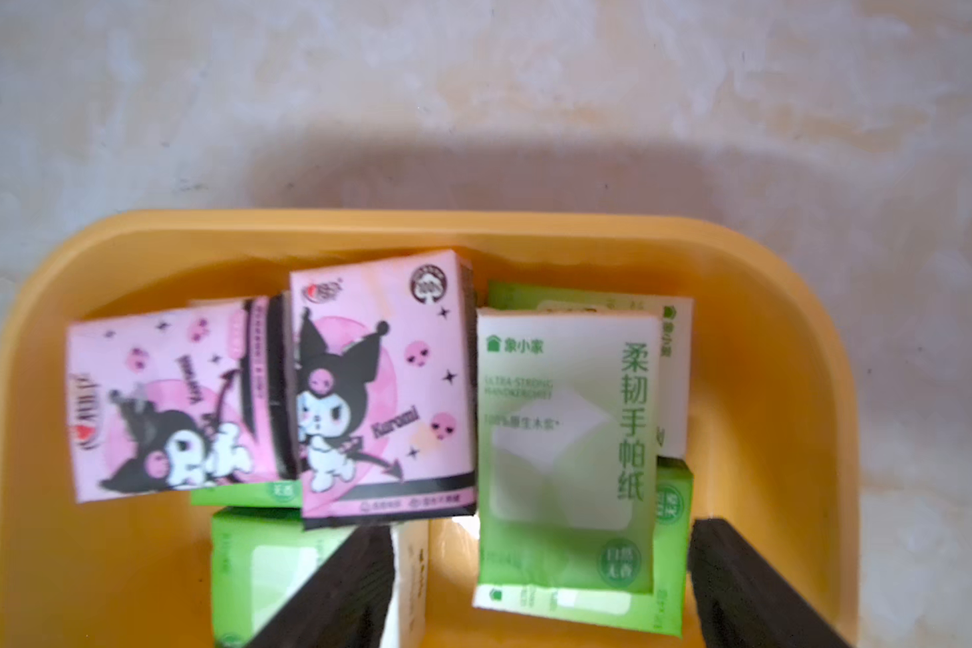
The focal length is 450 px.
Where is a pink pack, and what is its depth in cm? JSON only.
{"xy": [382, 319], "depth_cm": 13.1}
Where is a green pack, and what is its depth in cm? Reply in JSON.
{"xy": [569, 383], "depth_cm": 12.3}
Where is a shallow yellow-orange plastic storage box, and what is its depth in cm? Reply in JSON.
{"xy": [94, 627], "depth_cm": 14.9}
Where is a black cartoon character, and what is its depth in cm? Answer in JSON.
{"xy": [187, 455], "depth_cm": 13.3}
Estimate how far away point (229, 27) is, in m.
0.200
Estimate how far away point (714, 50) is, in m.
0.186
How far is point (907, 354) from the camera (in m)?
0.178
